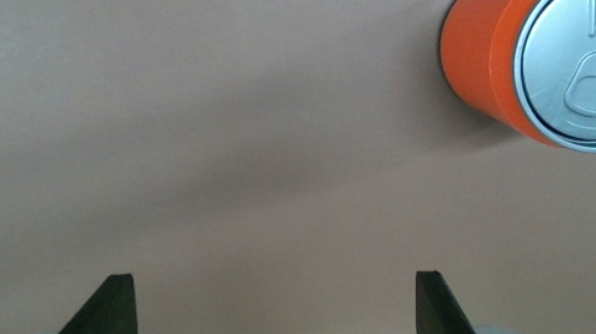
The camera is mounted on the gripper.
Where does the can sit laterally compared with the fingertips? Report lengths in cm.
24.4 cm to the right
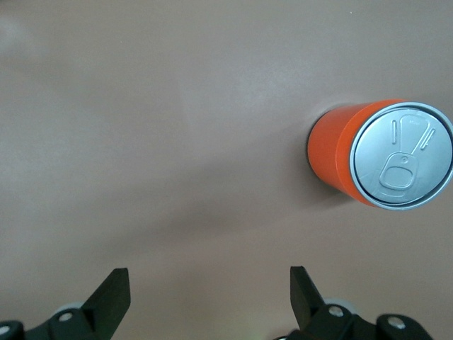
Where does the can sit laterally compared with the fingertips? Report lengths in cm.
25.0 cm to the right
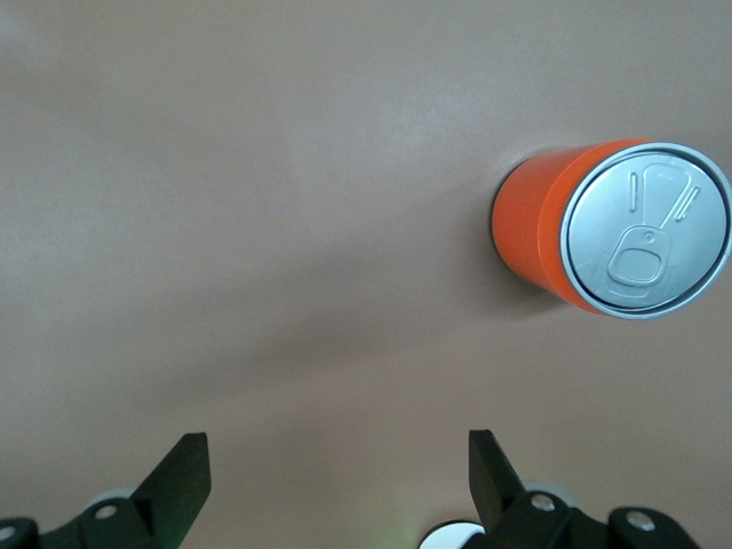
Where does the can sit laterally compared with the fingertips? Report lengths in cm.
24.3 cm to the right
